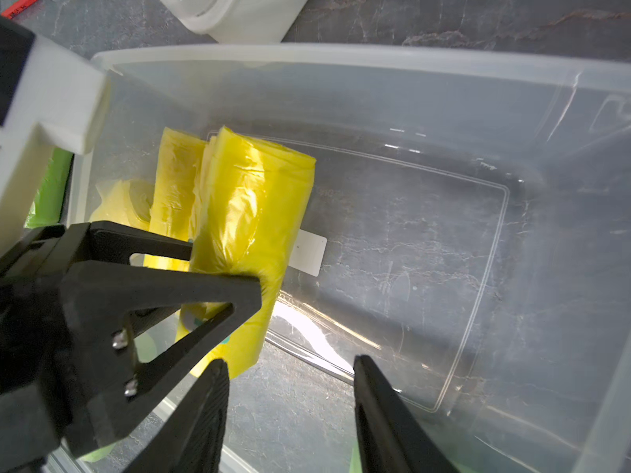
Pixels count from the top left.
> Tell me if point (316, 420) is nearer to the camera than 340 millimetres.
Yes
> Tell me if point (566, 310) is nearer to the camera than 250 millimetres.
Yes
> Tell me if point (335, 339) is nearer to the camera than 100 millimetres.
No
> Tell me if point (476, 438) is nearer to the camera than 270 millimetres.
Yes
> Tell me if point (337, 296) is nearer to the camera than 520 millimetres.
Yes
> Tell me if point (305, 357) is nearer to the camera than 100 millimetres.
No
